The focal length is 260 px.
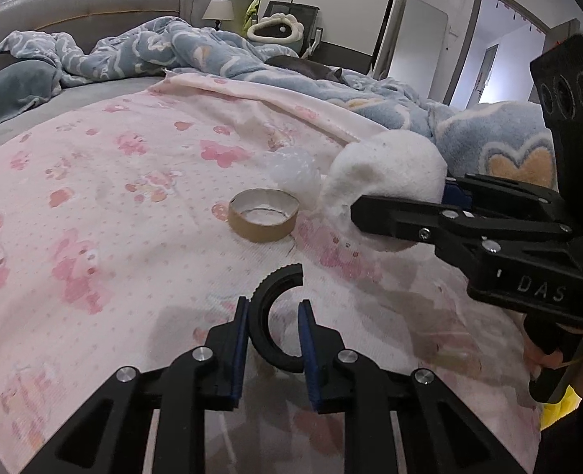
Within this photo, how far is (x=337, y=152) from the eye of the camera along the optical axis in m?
0.270

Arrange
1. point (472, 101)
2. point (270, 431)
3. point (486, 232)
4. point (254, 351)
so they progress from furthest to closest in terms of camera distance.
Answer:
point (472, 101) → point (254, 351) → point (270, 431) → point (486, 232)

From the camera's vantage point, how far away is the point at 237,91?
0.313m

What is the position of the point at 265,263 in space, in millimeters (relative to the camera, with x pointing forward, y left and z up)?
(173, 18, -18)

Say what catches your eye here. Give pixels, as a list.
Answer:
- tape ring (263,220)
- broken ring (258,319)

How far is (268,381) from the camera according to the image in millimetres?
116

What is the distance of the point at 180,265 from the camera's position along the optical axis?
15.6 centimetres

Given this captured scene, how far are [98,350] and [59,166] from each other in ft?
0.795

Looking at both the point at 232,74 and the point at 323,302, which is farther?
the point at 232,74

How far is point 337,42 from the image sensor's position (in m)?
1.540

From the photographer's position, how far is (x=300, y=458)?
8.7cm

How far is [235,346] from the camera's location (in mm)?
82

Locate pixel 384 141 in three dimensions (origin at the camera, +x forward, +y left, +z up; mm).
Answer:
(119, -48, 48)

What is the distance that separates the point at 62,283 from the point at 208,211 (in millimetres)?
128

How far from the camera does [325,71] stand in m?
0.709

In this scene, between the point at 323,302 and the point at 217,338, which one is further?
the point at 323,302

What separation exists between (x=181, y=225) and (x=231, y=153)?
12.4 cm

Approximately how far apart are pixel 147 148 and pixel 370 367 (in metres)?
0.304
